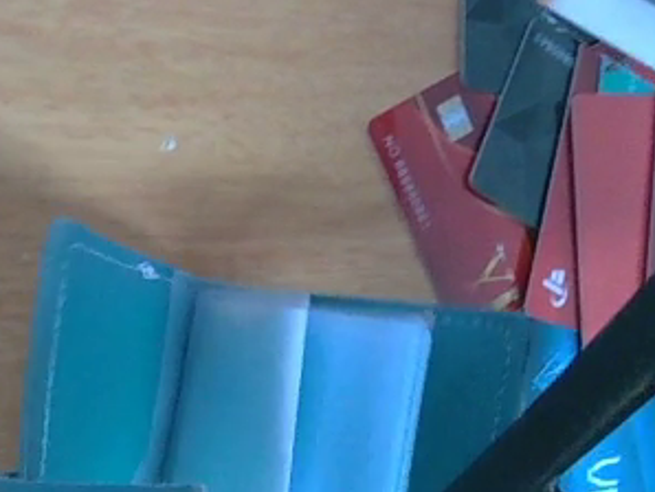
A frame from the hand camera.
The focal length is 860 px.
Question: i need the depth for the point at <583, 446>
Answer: The camera is 14.8 cm from the point at <583, 446>.

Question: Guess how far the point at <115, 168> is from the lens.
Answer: Around 19.9 cm.

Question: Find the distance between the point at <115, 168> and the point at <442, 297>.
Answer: Best guess: 9.8 cm.

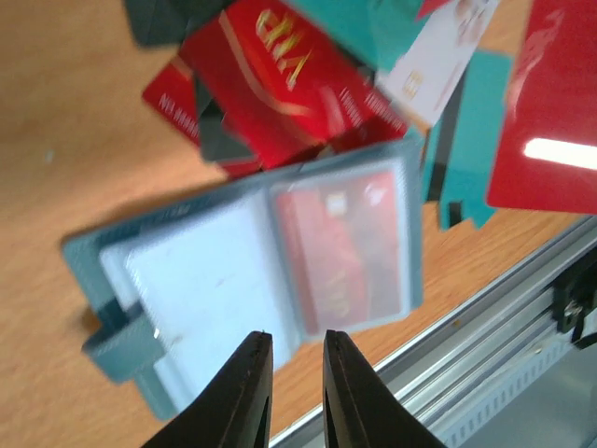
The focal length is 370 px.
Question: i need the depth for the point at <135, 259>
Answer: The camera is 13.3 cm from the point at <135, 259>.

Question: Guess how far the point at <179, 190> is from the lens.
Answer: Around 15.0 cm.

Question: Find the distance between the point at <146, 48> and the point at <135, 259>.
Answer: Best guess: 7.5 cm.

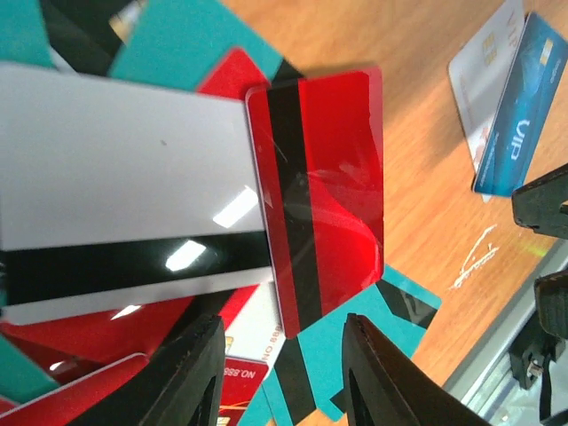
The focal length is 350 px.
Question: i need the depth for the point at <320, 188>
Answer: The camera is 11.4 cm from the point at <320, 188>.

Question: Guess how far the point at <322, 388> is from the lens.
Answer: Around 15.2 cm.

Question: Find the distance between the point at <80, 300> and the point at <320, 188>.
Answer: Best guess: 7.4 cm.

